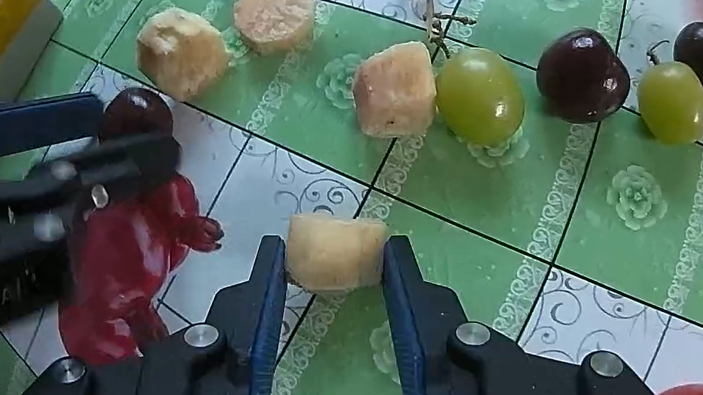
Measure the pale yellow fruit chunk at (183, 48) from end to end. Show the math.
Actual span ≈ 2.9 cm
Edges: (151, 81), (209, 23)
Span in pixels = √((209 − 151)² + (81 − 23)²) = 82 px
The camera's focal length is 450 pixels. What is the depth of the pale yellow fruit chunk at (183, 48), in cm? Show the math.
Depth = focal length × actual span ÷ span in pixels = 450 × 2.9 ÷ 82 = 15.9 cm
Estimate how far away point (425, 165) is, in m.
0.135
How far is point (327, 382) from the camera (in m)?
0.119
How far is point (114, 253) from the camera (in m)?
0.151
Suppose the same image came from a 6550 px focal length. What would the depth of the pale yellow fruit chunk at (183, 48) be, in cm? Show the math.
Depth = focal length × actual span ÷ span in pixels = 6550 × 2.9 ÷ 82 = 231.6 cm
